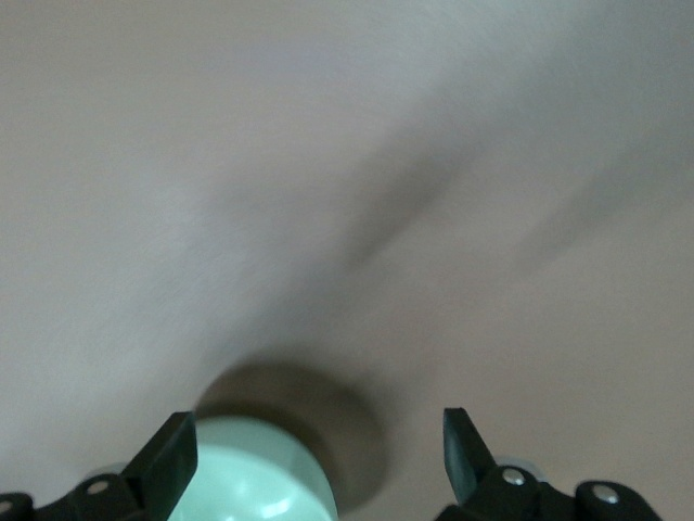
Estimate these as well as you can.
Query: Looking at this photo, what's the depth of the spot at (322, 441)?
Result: Approximately 26.0 cm.
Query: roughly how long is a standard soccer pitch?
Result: A standard soccer pitch is about 105 metres long.
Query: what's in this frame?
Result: A wrist camera view of two black gripper fingers over a plain pale surface, with a glossy mint-green rounded object at the bottom edge.
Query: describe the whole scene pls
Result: The view is mostly a plain greyish-beige surface with soft, blurry shadows running across it. Two black gripper fingers with visible screws come in at the lower left and lower right. A shiny pale green rounded object sits partly in view near the left finger and casts a dark round shadow.
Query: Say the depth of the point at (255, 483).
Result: Approximately 23.3 cm.
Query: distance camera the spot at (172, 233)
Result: Approximately 22.5 cm.
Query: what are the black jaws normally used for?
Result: gripping and holding objects
